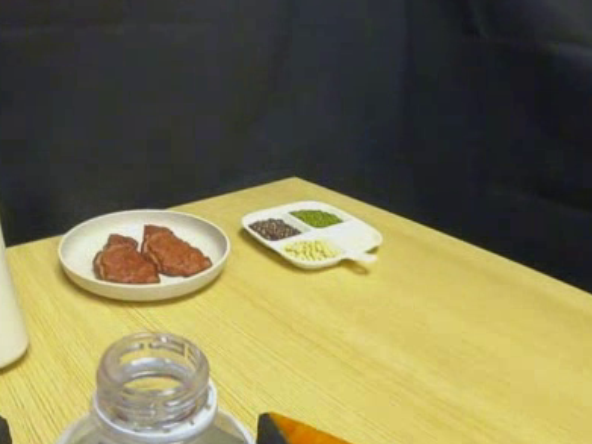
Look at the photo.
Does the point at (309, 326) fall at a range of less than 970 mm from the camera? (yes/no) Yes.
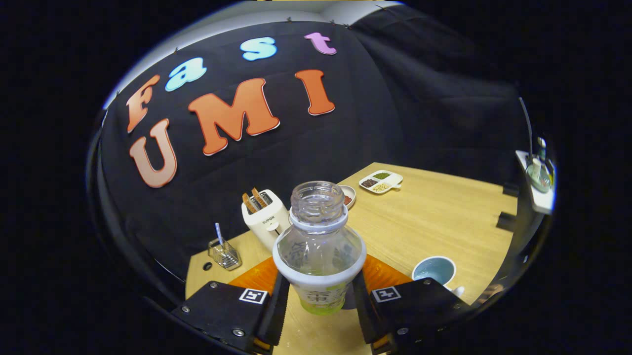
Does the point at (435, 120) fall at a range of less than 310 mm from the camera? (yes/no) No.
